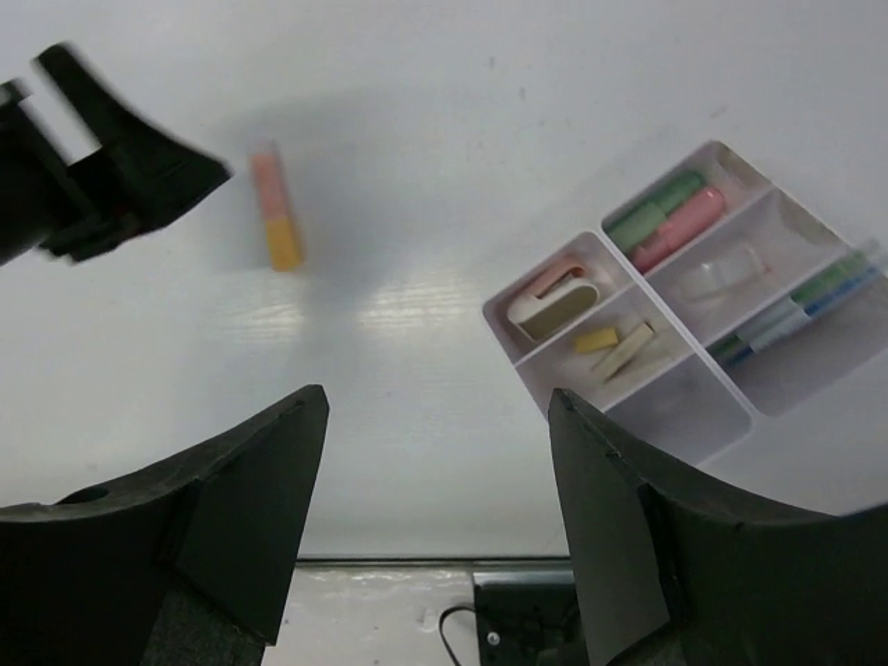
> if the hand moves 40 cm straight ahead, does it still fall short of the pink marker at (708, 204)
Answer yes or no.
No.
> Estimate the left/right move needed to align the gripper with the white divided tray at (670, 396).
Right by 13.5 cm.
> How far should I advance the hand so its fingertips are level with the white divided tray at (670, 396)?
9.9 cm.
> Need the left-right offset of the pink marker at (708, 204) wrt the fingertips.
Right by 18.2 cm.
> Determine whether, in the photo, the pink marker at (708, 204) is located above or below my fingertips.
Above.
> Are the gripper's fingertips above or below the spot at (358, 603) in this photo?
Above.
